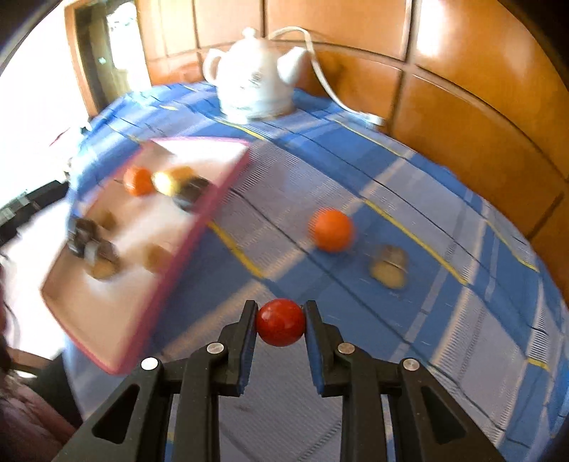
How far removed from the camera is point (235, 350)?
78mm

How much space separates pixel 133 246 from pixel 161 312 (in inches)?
3.56

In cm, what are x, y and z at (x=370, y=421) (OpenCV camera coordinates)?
(2.5, 4.8, 4.3)

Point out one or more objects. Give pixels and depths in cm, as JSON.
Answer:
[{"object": "small red fruit", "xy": [281, 322], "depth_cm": 10.3}]

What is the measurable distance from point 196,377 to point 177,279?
0.469 feet

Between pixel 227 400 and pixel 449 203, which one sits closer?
pixel 227 400

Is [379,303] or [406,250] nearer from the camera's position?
[379,303]

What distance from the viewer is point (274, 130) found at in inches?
13.23

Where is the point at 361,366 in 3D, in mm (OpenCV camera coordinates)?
(30, 43, 67)

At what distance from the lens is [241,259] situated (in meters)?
0.20

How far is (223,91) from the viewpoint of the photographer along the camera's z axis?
0.33 m

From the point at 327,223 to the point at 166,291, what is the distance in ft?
0.51

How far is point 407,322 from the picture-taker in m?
0.17

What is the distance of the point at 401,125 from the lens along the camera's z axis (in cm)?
34.3

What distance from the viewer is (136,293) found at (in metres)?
0.17

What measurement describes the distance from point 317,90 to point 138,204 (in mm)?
462

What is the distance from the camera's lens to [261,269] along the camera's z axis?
0.20 m

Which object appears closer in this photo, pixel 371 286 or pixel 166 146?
pixel 371 286
